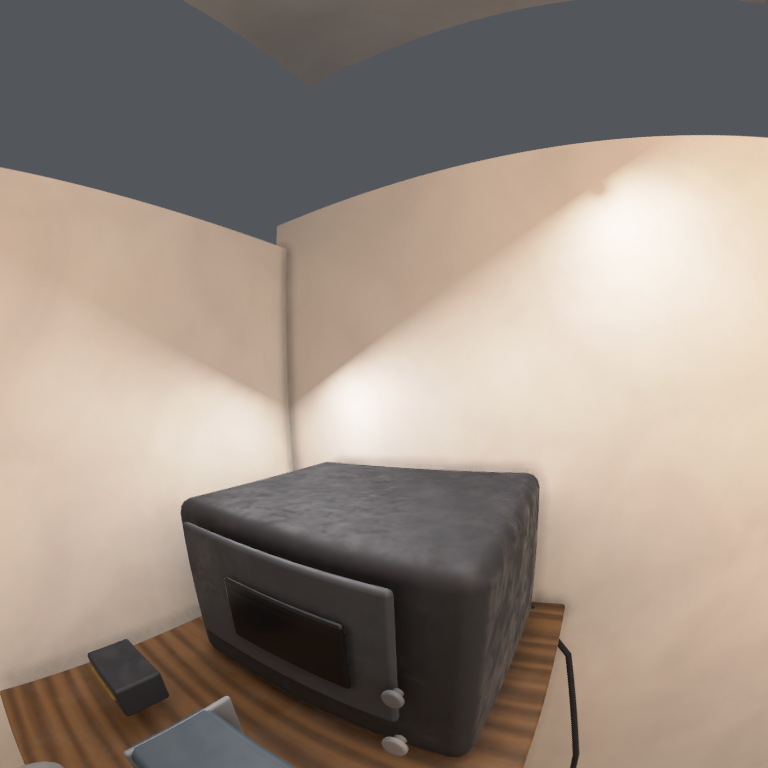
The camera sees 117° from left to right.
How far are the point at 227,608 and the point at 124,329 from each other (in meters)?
0.605

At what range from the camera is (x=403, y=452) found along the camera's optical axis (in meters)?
0.949

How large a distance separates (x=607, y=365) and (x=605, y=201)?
37.6cm

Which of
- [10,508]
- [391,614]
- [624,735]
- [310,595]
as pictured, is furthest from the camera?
[624,735]

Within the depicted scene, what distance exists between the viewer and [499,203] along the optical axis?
81.0 centimetres

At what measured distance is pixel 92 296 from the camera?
613 mm

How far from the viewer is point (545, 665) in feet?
1.742

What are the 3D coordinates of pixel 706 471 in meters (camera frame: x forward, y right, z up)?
(0.583, 0.689, -0.187)

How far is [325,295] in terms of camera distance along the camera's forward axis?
1.068m

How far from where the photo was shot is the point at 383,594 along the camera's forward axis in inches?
13.74

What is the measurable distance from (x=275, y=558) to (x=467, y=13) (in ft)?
6.220

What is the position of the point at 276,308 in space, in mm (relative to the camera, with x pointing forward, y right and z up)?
(1111, -330, 232)

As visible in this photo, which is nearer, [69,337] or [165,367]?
[69,337]

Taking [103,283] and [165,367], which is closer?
[103,283]

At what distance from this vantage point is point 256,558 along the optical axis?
444 mm

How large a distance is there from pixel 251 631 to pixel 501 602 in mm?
358

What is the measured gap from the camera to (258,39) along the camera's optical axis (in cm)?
107.8

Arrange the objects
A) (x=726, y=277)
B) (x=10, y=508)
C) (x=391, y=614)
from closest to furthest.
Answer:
(x=391, y=614)
(x=10, y=508)
(x=726, y=277)

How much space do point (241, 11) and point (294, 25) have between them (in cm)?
23.8

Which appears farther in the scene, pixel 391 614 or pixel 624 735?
pixel 624 735

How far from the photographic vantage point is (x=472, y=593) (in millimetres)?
344

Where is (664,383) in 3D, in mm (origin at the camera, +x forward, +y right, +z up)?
(639, 588, 1)

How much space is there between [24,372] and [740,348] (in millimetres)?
1435
